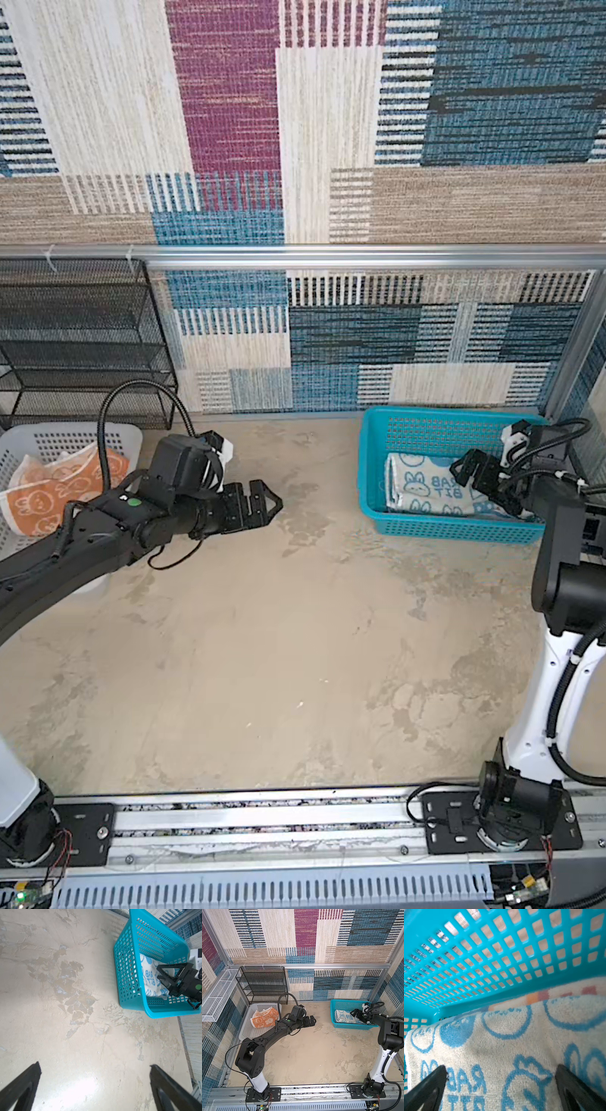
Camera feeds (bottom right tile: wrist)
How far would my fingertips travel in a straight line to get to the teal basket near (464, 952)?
Approximately 0.104 m.
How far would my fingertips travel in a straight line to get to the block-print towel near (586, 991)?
Approximately 0.090 m.
